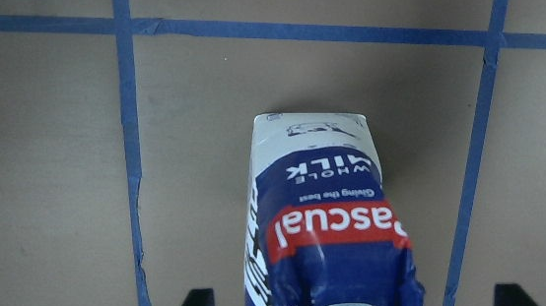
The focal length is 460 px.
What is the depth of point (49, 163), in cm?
30.9
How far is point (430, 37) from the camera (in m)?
0.299
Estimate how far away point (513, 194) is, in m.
0.341
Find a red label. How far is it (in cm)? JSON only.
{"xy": [347, 221], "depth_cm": 15.3}
